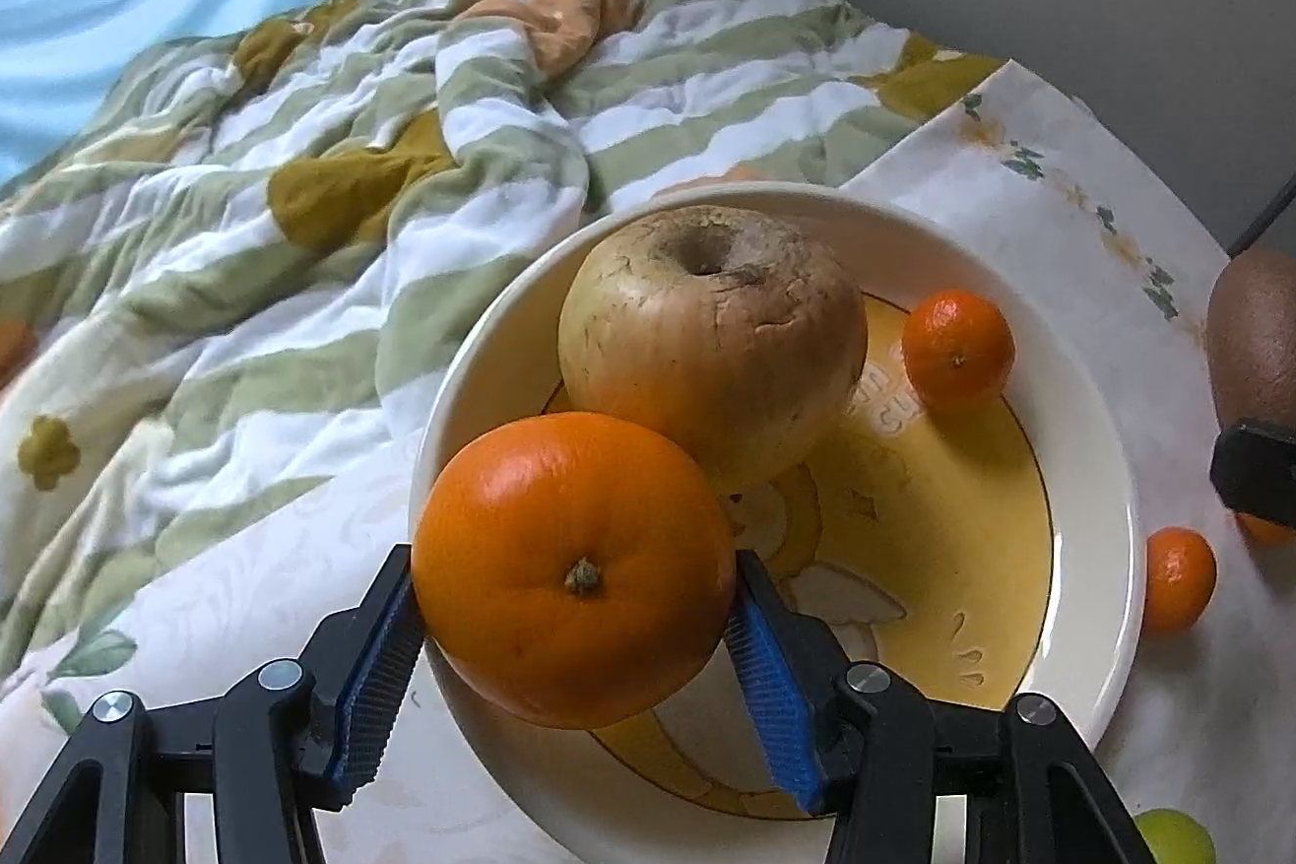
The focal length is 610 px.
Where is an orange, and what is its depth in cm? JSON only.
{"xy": [572, 550], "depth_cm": 8.8}
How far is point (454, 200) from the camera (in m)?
0.421
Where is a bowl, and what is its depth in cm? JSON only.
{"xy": [972, 555], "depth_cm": 14.4}
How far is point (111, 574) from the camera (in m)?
0.360
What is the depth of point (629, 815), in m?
0.107
